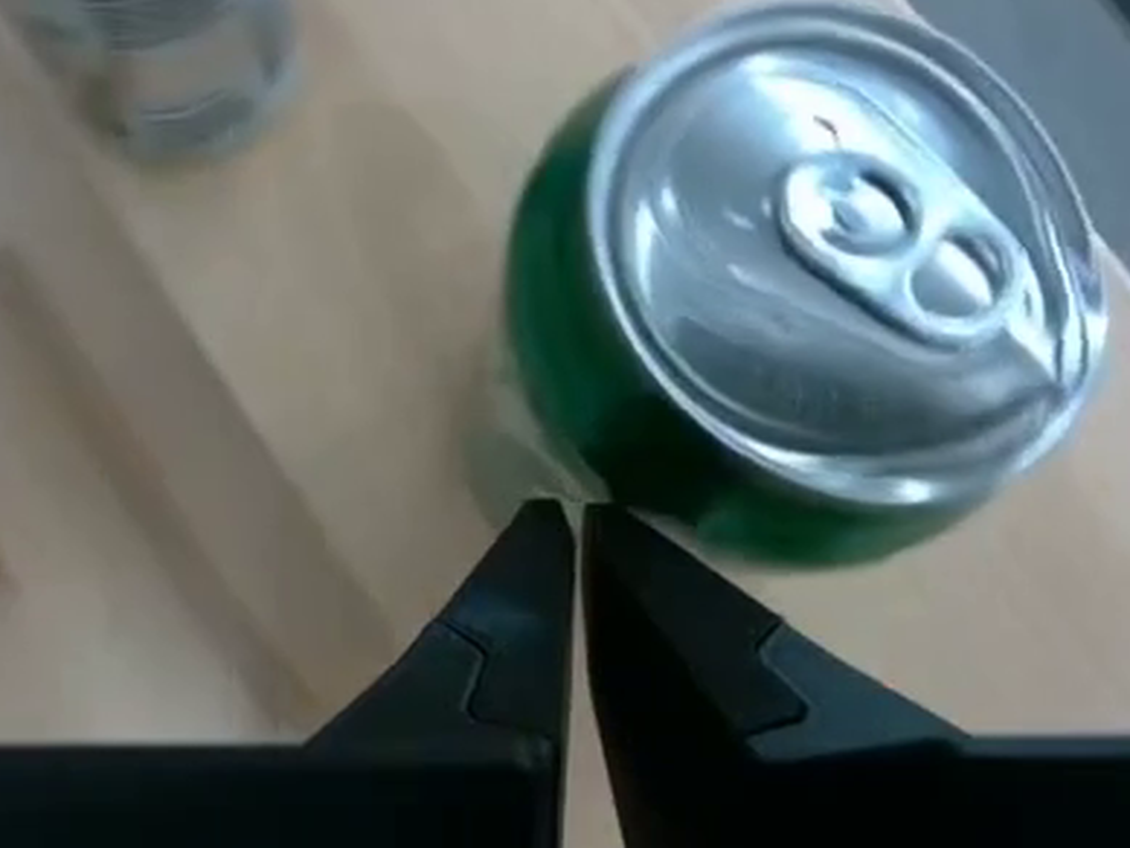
I need the width of the green can.
1. 6.8 centimeters
2. 15.9 centimeters
3. 24.3 centimeters
4. 10.4 centimeters
Answer:
1
What is the distance between the camera and the green can?
1. 21.2 centimeters
2. 9.8 centimeters
Answer:
2
